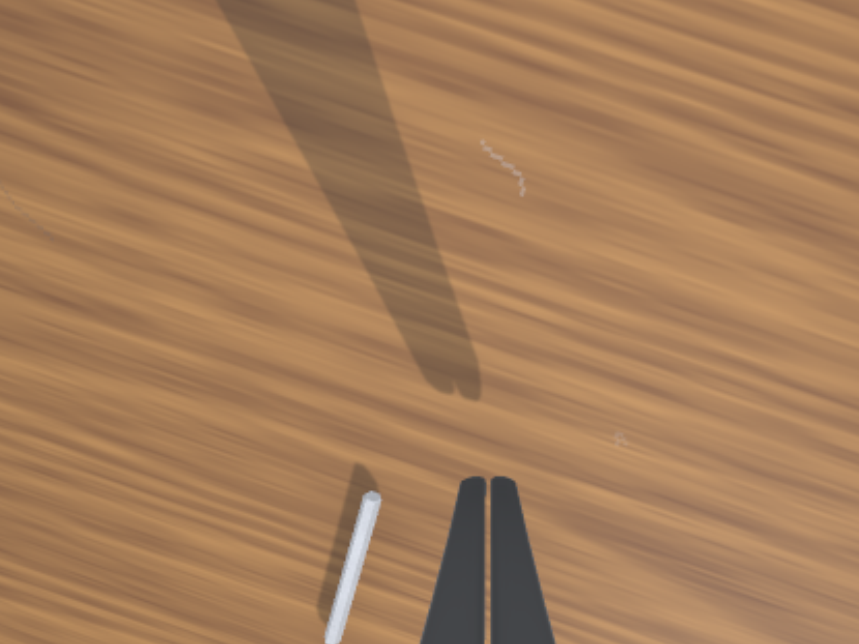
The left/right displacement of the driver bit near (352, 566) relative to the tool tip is 3.0 centimeters to the left.
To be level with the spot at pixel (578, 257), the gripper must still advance 1.6 centimeters.
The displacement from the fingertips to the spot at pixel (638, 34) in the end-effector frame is 2.5 centimeters to the right, 7.7 centimeters up and 2.2 centimeters forward.
